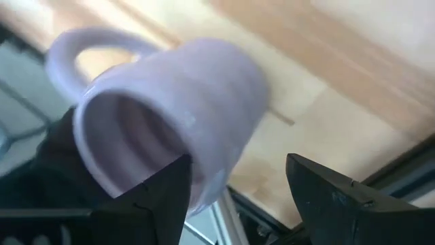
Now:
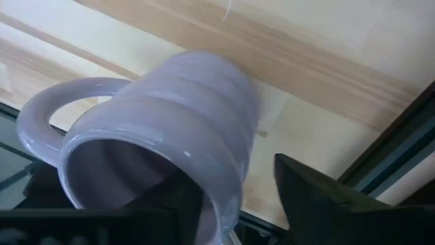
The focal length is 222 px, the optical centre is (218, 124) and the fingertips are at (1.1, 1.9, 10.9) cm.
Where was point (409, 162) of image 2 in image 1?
out of view
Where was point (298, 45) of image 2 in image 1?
[348, 34]
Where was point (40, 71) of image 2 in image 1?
[76, 13]
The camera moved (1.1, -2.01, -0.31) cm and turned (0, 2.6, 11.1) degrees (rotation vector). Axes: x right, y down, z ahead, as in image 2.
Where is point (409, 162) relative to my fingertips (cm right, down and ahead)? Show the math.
Same point in image 1: out of view, so can't triangulate
Depth by eye ≈ 14.9 cm
Right of the camera ≈ 13.0 cm
Down from the camera ≈ 2.7 cm
From the fingertips = (right, down, depth) − fingertips = (13.0, 2.7, 14.9) − (1.1, 1.9, 10.9) = (11.9, 0.8, 4.0) cm
Between the fingers? no
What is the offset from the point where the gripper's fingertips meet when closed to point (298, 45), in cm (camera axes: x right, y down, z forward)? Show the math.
Same point in image 1: (348, 34)
Lens distortion: small
With the camera's turn undone = (348, 34) rotated by (0, -2.6, -11.1) degrees = (316, 14)
Shift in y = 14 − 45 = -31 px
Pixels from centre = 14 − 124 = -110 px
Depth = (focal length × move down − pixels from centre × move ahead) / shift = (222 × (-2.01) − (-110) × (-0.31)) / (-31) = (-446.22 − 34.1) / (-31) = -480.32 / (-31) = 15.5 cm
Right of the camera = (x − centre x) × depth / focal length = (298 − 218) × 15.5 / 222 = 5.6 cm
Down from the camera = (y − centre y) × depth / focal length = (45 − 124) × 15.5 / 222 = -5.5 cm
From the fingertips = (right, down, depth) − fingertips = (5.6, -5.5, 15.5) − (1.1, 1.9, 10.9) = (4.5, -7.4, 4.6) cm
Between the fingers? no
